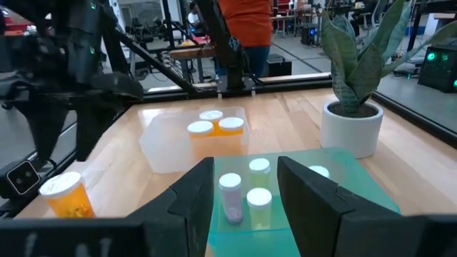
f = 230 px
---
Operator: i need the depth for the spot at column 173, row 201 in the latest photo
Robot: about 6.5 cm
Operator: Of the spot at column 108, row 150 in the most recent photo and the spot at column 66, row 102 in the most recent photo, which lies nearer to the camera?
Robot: the spot at column 66, row 102 in the most recent photo
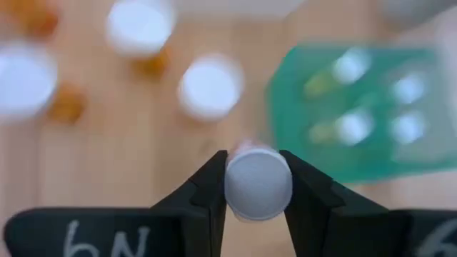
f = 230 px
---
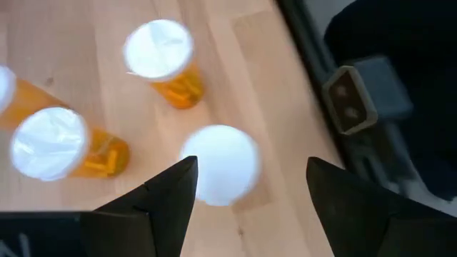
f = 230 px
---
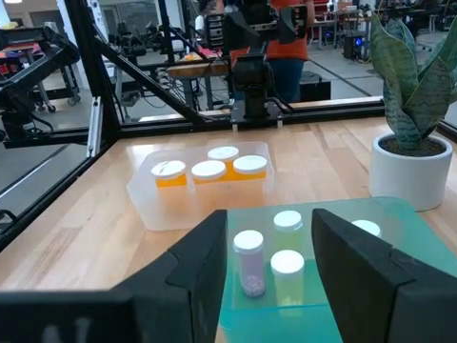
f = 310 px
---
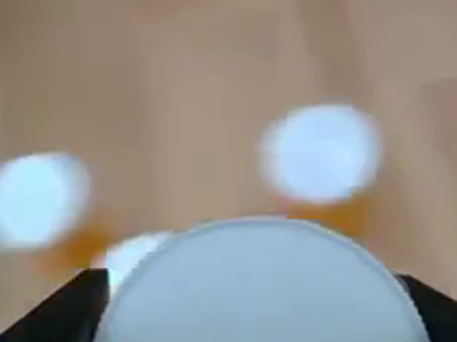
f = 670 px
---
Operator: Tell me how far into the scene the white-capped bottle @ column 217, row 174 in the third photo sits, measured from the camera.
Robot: about 13.1 cm
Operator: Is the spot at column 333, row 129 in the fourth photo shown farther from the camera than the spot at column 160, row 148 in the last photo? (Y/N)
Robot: Y
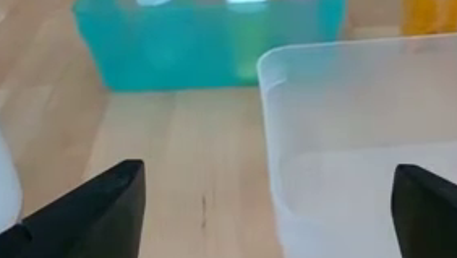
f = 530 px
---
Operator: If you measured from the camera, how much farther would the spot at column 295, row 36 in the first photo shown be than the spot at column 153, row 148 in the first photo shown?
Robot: about 430.6 cm
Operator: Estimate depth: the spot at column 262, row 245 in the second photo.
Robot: about 22.8 cm
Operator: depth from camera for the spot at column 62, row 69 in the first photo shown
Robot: about 26.0 cm
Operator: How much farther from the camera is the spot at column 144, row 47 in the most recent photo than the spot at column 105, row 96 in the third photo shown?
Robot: 13.6 cm
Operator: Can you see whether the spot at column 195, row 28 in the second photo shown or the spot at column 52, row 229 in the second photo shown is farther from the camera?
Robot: the spot at column 195, row 28 in the second photo shown
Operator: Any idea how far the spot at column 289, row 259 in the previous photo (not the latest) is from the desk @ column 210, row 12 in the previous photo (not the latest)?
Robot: about 33.7 cm
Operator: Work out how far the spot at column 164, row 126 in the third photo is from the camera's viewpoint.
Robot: about 21.8 cm
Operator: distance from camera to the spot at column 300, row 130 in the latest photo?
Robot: about 31.8 cm
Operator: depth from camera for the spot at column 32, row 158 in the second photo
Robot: about 18.6 cm
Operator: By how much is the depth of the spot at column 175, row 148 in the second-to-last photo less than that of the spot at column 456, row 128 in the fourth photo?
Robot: 19.2 cm
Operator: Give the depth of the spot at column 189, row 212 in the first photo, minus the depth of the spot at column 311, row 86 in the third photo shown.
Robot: -16.0 cm
